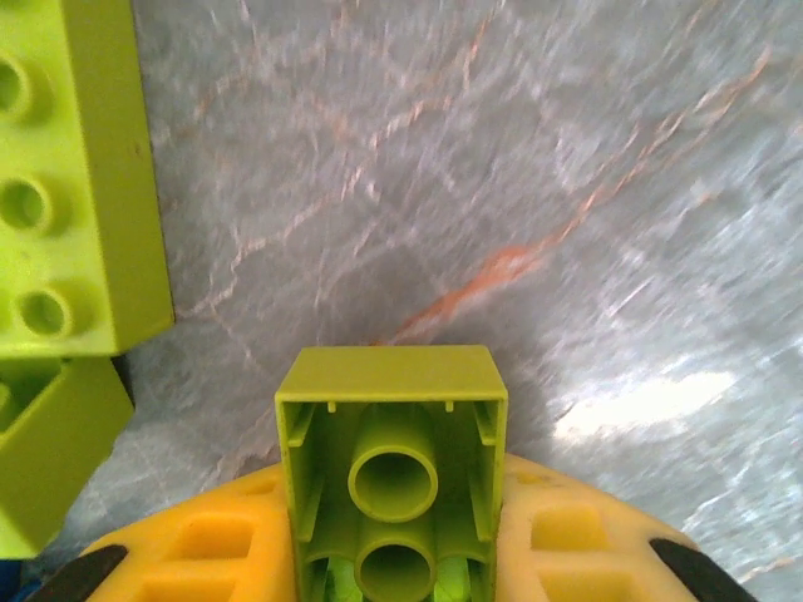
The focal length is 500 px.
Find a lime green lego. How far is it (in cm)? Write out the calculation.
Position in the image: (392, 432)
Opposite edges: (285, 474), (501, 474)
Apparent span = 501 - 285 = 216 px
Real span ≈ 3.1 cm
Distance from the camera = focal length · real span / apparent span = 500 · 3.1 / 216 = 7.2 cm
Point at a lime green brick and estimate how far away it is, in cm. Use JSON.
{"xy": [65, 410], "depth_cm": 8.1}
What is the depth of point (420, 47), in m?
0.085
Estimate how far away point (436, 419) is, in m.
0.081
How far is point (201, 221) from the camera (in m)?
0.093
